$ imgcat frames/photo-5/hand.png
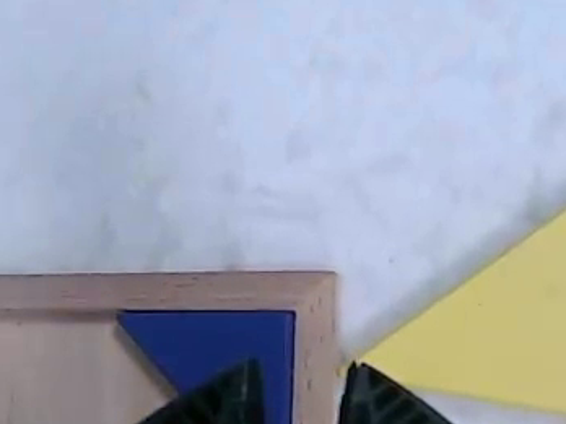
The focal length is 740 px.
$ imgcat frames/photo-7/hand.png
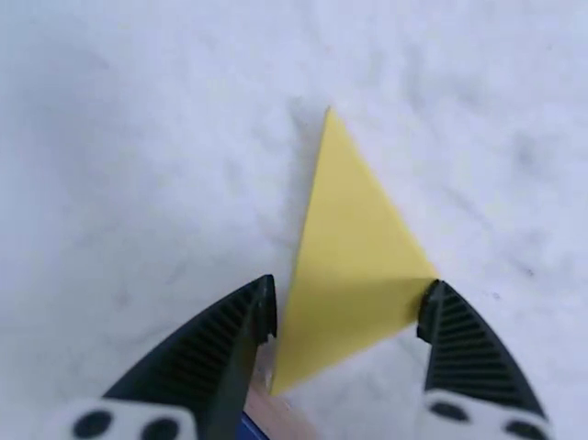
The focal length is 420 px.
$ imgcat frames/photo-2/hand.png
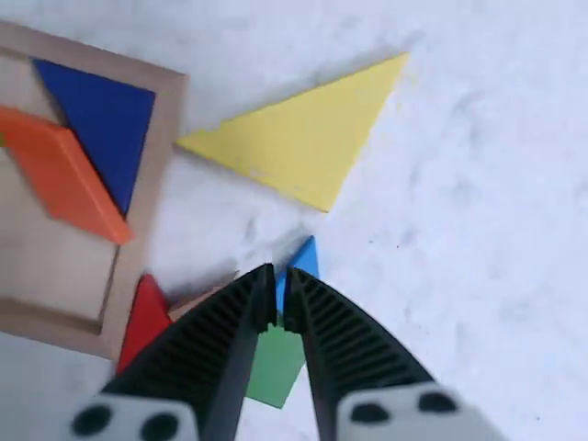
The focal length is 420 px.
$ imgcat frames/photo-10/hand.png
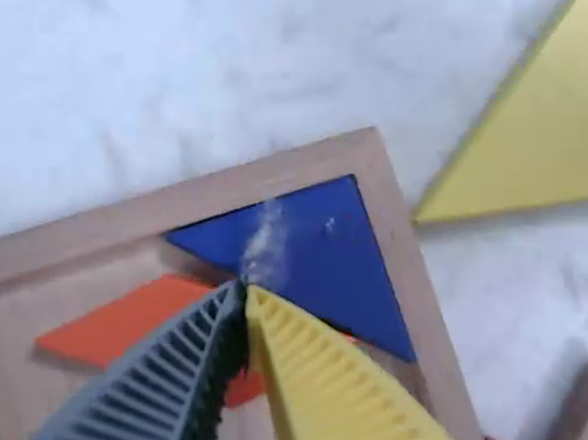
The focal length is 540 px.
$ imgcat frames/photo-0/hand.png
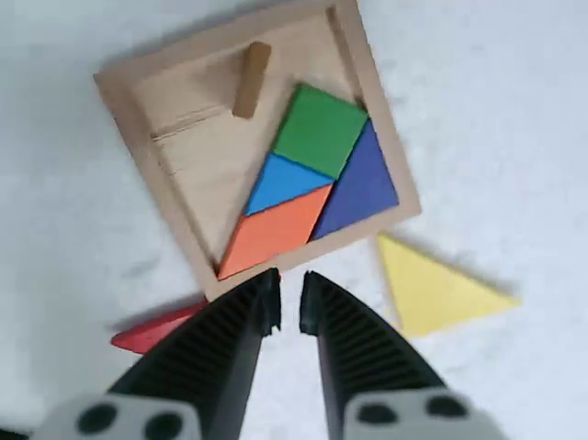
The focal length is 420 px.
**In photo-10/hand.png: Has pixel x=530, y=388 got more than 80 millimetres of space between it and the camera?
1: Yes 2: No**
1: Yes

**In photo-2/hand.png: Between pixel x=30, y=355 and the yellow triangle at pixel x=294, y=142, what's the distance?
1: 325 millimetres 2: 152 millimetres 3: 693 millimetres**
2: 152 millimetres

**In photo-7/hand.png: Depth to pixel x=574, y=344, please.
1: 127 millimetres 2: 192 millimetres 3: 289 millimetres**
1: 127 millimetres

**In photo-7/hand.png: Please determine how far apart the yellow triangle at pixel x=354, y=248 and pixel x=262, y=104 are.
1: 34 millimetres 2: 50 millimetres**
2: 50 millimetres

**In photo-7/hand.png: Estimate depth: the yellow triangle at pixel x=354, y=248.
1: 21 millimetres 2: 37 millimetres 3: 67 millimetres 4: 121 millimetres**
4: 121 millimetres

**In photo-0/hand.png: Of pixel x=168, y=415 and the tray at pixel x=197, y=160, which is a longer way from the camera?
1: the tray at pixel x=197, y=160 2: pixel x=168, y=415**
1: the tray at pixel x=197, y=160

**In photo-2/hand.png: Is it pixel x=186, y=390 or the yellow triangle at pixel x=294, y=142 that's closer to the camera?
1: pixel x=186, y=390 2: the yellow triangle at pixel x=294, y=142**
1: pixel x=186, y=390

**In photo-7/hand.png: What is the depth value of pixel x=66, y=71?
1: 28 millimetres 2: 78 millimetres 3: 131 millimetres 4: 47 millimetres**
3: 131 millimetres

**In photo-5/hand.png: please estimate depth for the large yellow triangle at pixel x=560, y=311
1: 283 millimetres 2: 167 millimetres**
2: 167 millimetres

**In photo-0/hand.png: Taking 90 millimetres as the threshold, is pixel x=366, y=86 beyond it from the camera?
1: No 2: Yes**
2: Yes

